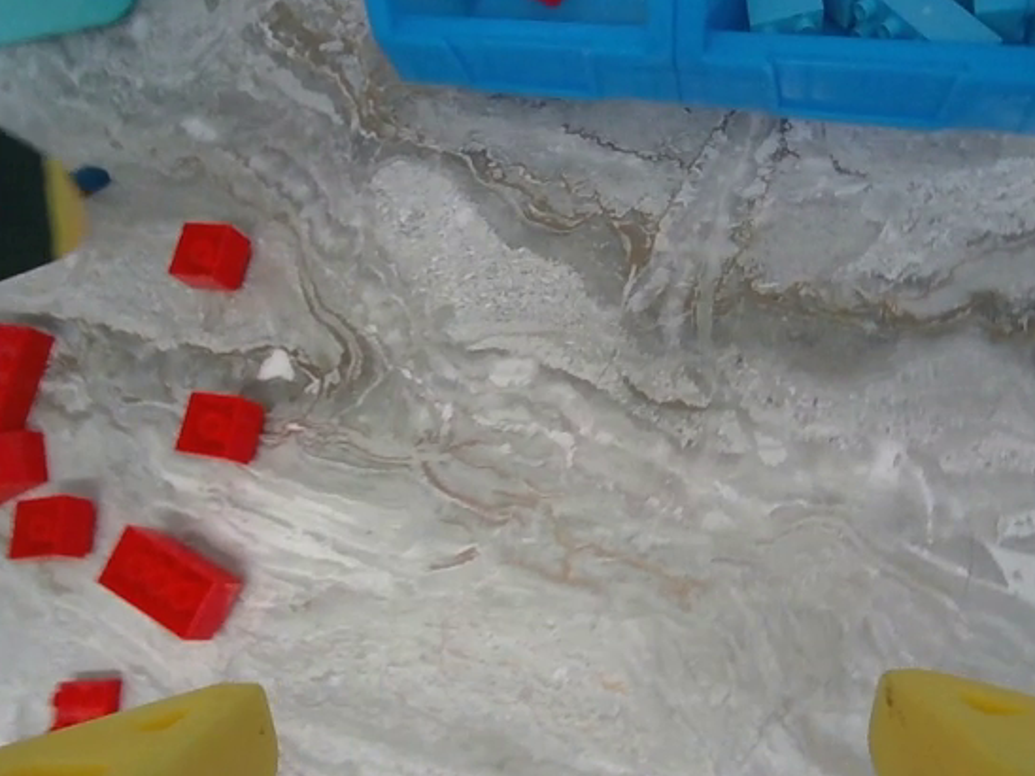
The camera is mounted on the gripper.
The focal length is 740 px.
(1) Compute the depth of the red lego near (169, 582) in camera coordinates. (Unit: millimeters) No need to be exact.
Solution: 348
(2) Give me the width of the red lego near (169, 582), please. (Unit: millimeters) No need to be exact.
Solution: 35
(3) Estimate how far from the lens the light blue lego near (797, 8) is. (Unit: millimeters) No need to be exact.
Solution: 325
